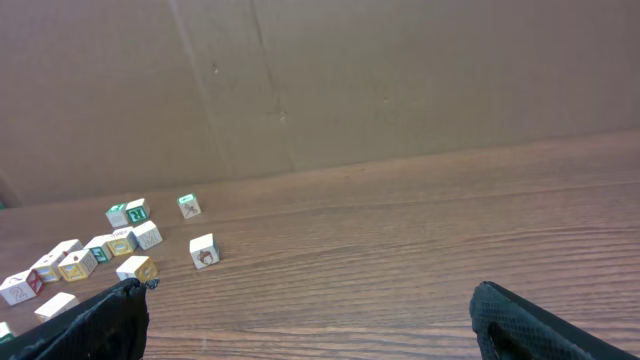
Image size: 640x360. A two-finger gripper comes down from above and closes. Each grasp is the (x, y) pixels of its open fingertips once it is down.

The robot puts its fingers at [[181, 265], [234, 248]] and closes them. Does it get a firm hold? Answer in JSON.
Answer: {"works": true}

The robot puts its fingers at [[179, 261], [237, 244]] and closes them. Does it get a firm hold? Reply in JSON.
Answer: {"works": true}

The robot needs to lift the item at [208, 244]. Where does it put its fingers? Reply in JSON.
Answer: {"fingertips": [[186, 258], [230, 252]]}

